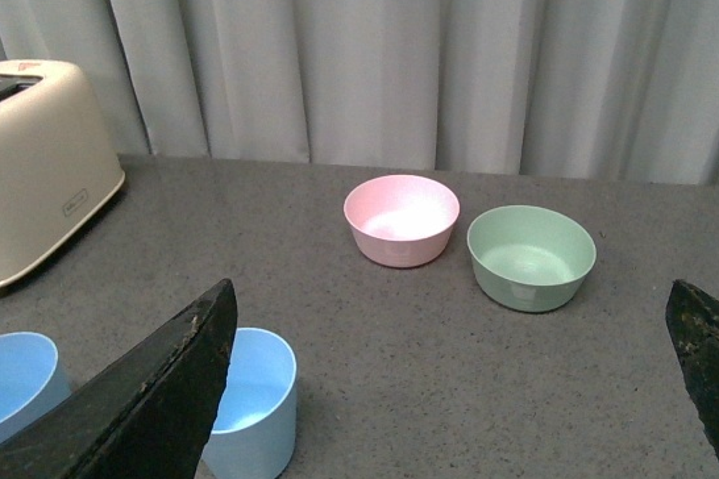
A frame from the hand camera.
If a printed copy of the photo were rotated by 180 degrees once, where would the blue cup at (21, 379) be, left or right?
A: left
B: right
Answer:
B
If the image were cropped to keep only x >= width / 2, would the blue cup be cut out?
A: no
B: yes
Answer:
B
